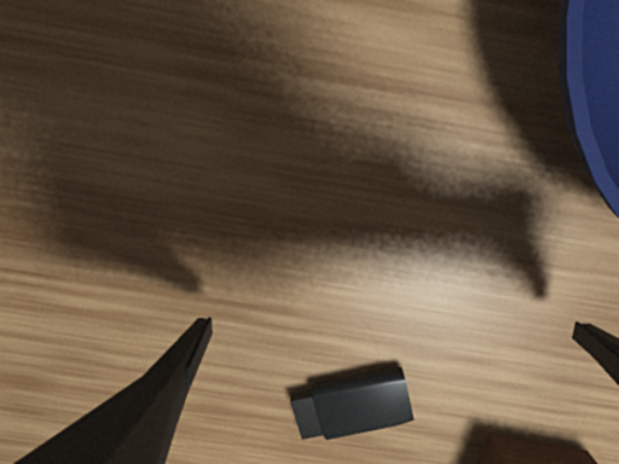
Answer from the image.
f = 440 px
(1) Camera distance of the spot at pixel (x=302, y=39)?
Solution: 11.9 cm.
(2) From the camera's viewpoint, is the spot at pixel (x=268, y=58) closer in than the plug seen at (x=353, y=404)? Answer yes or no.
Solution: Yes.
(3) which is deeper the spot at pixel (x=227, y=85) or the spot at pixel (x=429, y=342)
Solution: The spot at pixel (x=429, y=342).
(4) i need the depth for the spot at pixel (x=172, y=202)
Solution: 13.1 cm.
